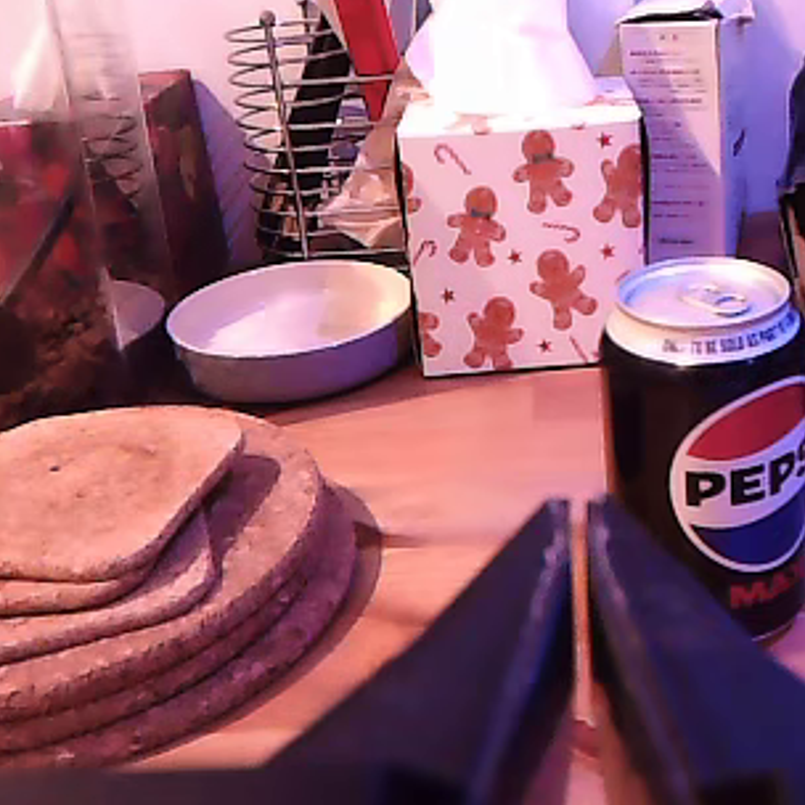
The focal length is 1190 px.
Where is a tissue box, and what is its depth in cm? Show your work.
Location: (522, 199)
Opposite edges: (410, 242), (642, 217)
Size in pixels = sqrt((642 - 410)^2 + (242 - 217)^2) = 233 px
Actual size ≈ 10.6 cm
Depth = focal length * actual size / size in pixels = 1190 * 10.6 / 233 = 54.1 cm
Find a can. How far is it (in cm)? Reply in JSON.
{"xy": [705, 340], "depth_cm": 33.2}
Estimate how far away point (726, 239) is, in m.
0.587
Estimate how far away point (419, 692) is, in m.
0.089
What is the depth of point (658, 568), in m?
0.111
